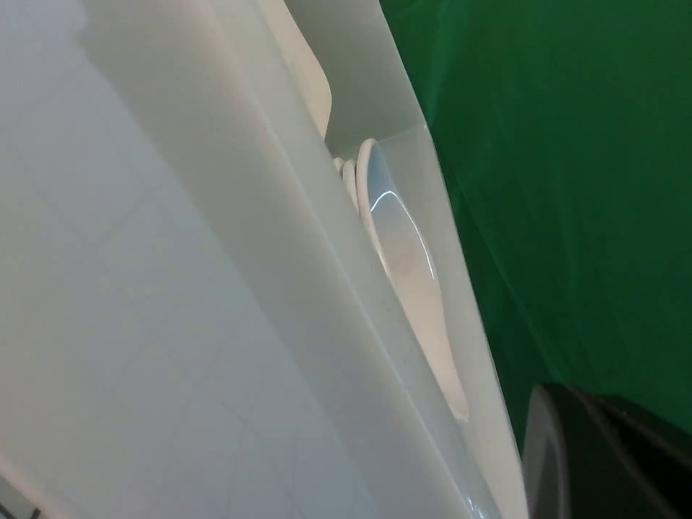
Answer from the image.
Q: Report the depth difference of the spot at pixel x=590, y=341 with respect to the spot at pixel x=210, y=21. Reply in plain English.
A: Subtracting the depth of the spot at pixel x=210, y=21 from that of the spot at pixel x=590, y=341 gives 665 mm.
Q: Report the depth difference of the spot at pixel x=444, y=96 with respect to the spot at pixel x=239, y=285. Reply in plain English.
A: Subtracting the depth of the spot at pixel x=239, y=285 from that of the spot at pixel x=444, y=96 gives 501 mm.
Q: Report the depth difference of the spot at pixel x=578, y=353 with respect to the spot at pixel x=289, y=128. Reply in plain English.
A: Subtracting the depth of the spot at pixel x=289, y=128 from that of the spot at pixel x=578, y=353 gives 657 mm.
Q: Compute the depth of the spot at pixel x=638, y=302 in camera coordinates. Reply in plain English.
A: The range from the camera to the spot at pixel x=638, y=302 is 720 mm.
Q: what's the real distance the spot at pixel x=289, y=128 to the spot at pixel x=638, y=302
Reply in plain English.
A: The real-world distance between the spot at pixel x=289, y=128 and the spot at pixel x=638, y=302 is approximately 698 mm.
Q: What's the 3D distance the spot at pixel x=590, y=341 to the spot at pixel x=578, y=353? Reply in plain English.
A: Straight-line distance, the spot at pixel x=590, y=341 to the spot at pixel x=578, y=353: 21 mm.
